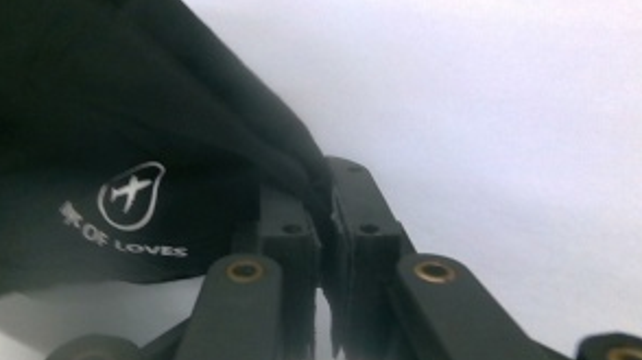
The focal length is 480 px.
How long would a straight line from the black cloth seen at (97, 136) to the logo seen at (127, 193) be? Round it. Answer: about 2 cm
